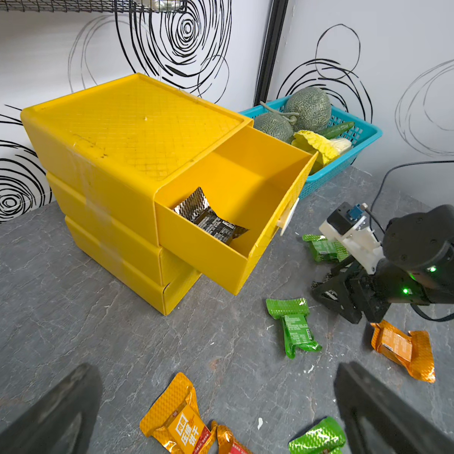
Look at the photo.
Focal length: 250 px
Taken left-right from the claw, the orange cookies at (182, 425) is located 4 centimeters left.
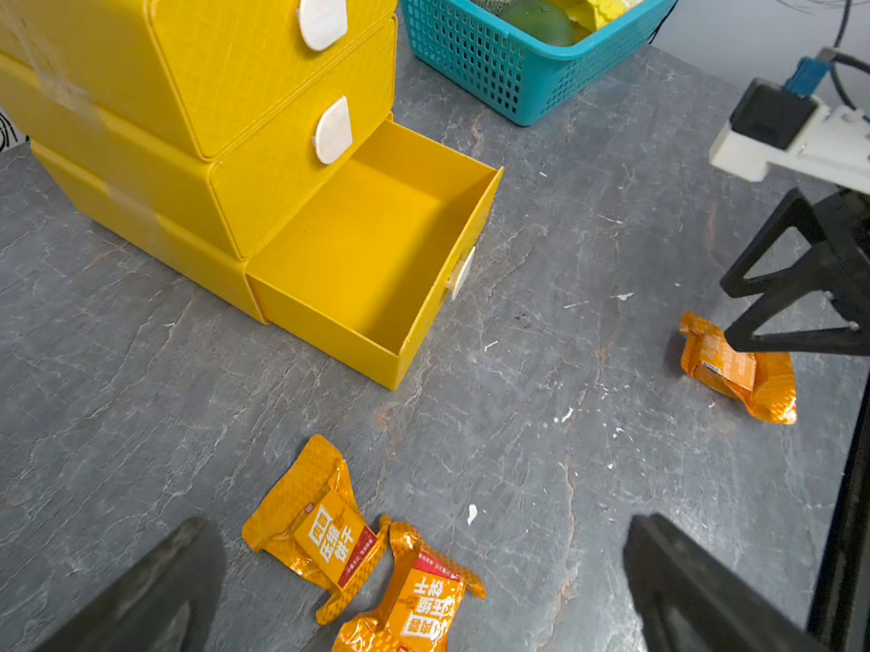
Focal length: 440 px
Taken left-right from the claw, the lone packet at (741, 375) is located 24 centimeters right.
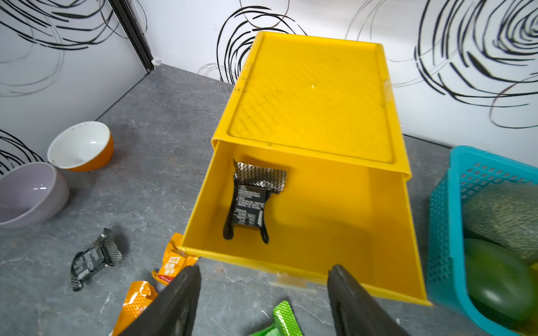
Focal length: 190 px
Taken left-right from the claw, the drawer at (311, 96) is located 5 centimeters right.
